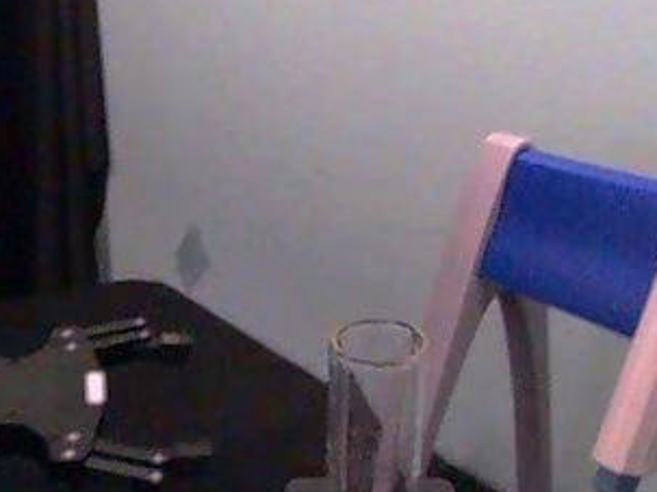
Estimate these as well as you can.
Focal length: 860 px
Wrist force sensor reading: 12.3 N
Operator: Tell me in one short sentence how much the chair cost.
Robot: I can't tell the chair's price from a photo.
Operator: does the spot at pixel column 87, row 432 sit closer to the lens than the spot at pixel column 324, row 55 does
Robot: yes
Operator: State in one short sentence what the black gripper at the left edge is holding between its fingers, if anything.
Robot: There is nothing between the gripper's fingers.
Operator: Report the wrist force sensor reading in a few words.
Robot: 12.3 N
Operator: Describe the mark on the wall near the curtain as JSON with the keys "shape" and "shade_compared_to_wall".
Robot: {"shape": "diamond", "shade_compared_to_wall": "darker"}
Operator: Of the two, the spot at pixel column 475, row 291 and the test tube located at column 374, row 441, which is closest to the camera?
Robot: the test tube located at column 374, row 441
